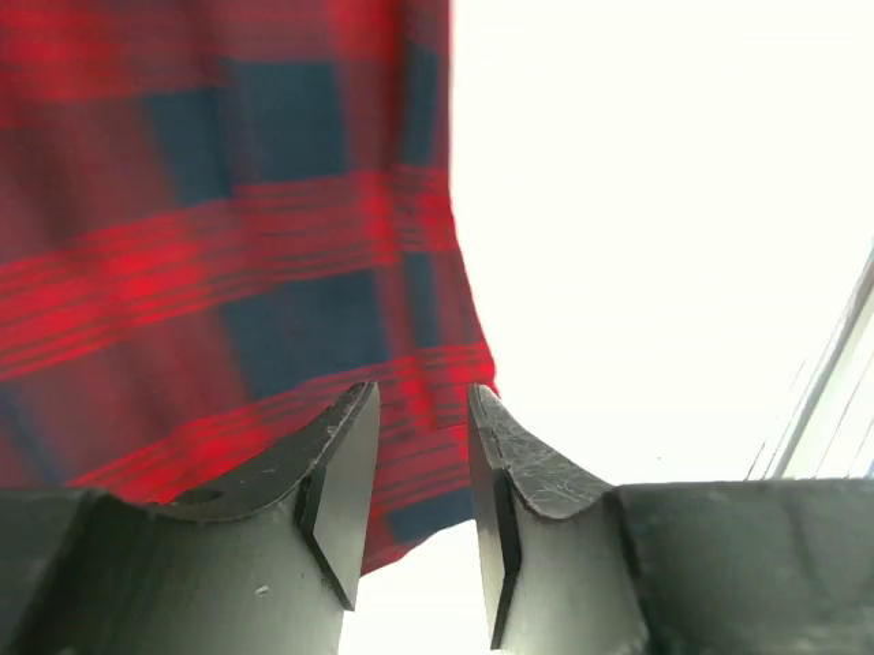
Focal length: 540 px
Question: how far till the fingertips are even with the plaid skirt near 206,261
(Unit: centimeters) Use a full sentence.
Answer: Only counting the approach direction, the plaid skirt near 206,261 is forward of the fingertip plane by 7 centimetres.

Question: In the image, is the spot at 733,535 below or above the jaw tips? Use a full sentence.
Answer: The spot at 733,535 appears below the jaw tips in the image.

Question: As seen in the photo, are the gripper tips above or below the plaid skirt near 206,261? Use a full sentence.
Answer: The gripper tips appear below the plaid skirt near 206,261 in the photo.

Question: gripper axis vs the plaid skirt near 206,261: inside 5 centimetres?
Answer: no

